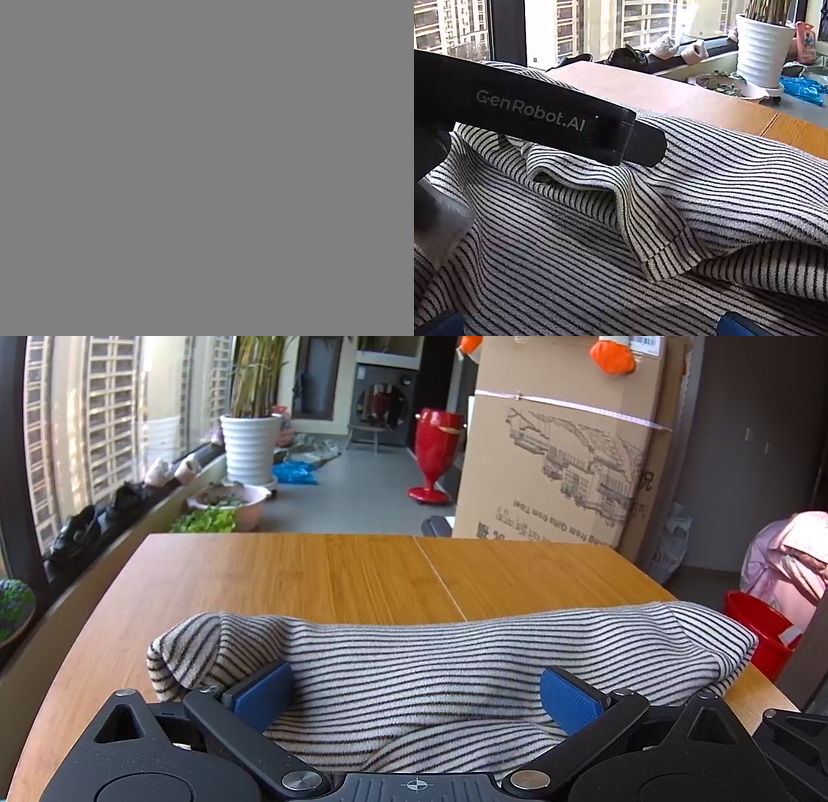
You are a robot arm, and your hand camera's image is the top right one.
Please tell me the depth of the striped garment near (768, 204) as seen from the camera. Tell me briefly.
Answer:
Roughly 5.8in.
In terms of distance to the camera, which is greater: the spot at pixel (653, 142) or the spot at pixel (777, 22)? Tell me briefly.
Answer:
Probably the spot at pixel (777, 22).
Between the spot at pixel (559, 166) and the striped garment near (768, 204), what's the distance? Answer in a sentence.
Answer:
They're about 3.9in apart.
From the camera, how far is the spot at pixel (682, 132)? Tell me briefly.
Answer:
Maybe 7.8in.
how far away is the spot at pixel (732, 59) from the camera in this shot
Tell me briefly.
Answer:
Depth: 81.1in.
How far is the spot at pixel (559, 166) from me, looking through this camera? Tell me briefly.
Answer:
Close to 7.4in.
